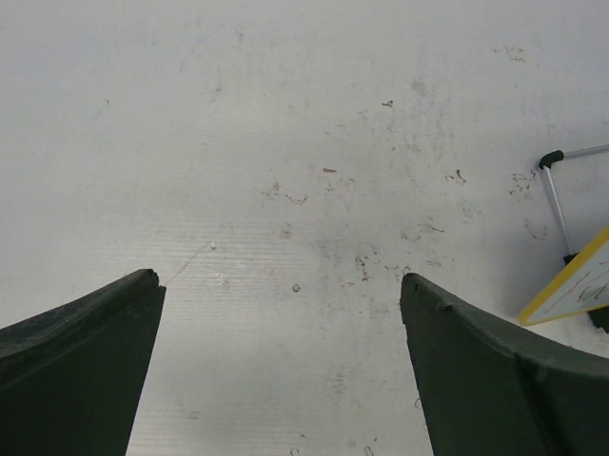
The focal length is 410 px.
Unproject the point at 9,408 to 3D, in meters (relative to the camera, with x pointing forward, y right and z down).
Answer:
(0.069, -0.052, 0.032)

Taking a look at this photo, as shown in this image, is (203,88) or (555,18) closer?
(203,88)

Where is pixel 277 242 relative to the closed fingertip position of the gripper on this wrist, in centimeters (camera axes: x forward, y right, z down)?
(20.4, -1.4, -0.6)

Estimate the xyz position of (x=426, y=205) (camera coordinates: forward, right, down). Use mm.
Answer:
(383, 112, -21)

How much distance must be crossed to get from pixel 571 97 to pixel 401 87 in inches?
7.41

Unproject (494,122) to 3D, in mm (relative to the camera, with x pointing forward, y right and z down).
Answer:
(415, 189, -106)

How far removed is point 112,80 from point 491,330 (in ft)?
1.227

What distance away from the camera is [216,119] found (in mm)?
367

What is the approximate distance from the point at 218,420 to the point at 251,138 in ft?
0.779

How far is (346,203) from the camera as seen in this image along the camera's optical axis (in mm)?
371

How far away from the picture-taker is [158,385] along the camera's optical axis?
313mm

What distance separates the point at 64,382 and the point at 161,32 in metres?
0.369

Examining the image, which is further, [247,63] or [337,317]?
[247,63]

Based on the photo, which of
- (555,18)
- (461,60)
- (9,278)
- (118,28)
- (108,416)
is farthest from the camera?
(555,18)

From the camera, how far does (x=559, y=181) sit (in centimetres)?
41.3

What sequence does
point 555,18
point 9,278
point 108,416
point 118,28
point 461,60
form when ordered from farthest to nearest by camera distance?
point 555,18 > point 461,60 > point 118,28 > point 9,278 > point 108,416

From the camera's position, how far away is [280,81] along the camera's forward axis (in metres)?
0.386

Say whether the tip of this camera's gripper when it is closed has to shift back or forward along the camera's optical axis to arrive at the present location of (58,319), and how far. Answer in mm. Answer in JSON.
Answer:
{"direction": "back", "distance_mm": 56}

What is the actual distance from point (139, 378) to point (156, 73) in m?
0.314

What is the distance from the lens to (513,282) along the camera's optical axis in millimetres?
381

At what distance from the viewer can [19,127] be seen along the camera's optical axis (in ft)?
1.106

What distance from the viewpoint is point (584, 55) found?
45.2 cm

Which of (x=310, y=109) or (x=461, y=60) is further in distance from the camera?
(x=461, y=60)

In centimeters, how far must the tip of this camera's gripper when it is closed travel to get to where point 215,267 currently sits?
20.2

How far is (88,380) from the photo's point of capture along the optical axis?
0.097 meters

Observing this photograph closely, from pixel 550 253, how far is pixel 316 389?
0.255 m

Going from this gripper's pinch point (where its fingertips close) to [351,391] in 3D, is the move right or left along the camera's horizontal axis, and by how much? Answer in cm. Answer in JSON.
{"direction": "right", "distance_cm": 4.8}
